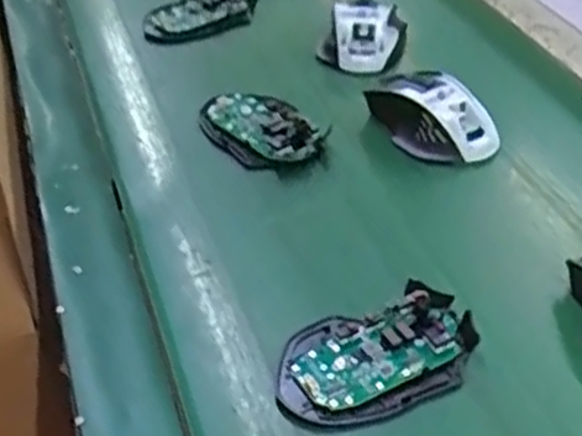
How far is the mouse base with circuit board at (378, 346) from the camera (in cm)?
45.5
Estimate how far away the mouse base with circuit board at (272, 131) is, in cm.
64.0
